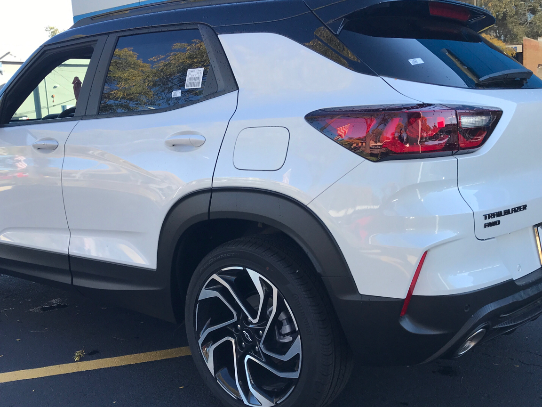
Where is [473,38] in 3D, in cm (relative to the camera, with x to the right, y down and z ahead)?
(96, -79, 294)

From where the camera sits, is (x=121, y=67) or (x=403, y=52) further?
(x=121, y=67)

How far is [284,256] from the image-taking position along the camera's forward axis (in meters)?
2.48

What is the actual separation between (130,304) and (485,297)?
179 centimetres

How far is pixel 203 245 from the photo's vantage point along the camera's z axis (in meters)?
2.95

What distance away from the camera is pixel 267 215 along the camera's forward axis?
2.45 meters

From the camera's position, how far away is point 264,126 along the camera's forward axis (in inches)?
98.1

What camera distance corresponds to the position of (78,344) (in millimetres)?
3758

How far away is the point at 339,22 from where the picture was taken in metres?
2.54

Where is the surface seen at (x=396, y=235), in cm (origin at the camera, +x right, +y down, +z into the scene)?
(45, 11, 217)

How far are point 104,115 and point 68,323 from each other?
1681 mm

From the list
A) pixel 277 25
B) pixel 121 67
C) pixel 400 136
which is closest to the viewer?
pixel 400 136

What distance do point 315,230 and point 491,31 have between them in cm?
193

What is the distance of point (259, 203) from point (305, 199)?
8.7 inches

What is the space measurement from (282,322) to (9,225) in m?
2.04

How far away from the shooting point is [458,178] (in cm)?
222

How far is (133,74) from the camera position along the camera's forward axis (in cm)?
315

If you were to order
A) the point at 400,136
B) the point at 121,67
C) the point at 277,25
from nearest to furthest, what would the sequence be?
the point at 400,136, the point at 277,25, the point at 121,67

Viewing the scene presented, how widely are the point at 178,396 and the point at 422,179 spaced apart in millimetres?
1698

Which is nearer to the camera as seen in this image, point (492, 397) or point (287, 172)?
point (287, 172)

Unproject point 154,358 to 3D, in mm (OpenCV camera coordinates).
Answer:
(-686, 907, 3505)

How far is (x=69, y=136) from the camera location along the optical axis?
3267mm
